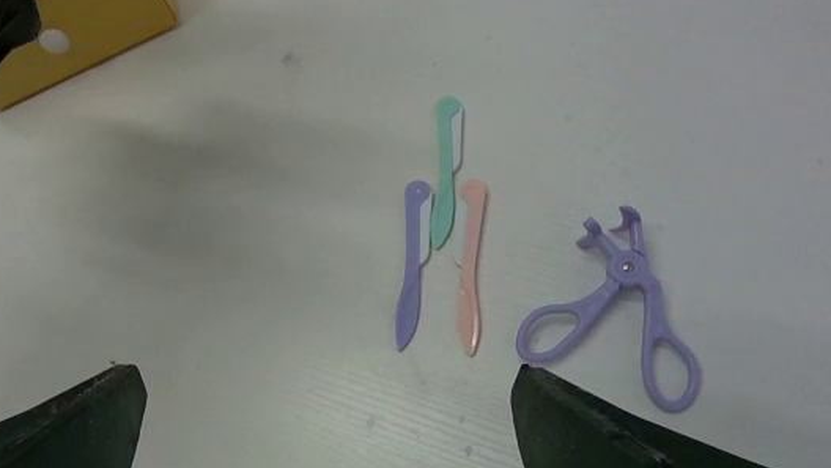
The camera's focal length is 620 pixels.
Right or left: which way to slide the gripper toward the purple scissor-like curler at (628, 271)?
Right

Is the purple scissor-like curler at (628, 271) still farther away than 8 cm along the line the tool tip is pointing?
Yes

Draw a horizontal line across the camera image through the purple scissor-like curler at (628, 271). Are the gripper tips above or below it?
Below

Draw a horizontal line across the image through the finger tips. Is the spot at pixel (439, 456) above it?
No

